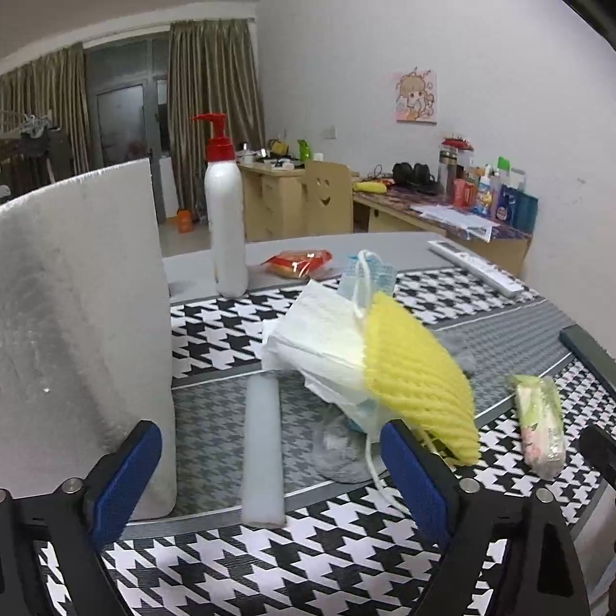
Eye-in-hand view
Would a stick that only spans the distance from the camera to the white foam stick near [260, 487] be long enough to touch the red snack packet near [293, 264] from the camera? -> No
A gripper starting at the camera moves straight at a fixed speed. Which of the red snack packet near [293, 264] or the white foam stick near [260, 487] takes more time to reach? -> The red snack packet
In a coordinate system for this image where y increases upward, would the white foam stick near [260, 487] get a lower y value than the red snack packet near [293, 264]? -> Yes
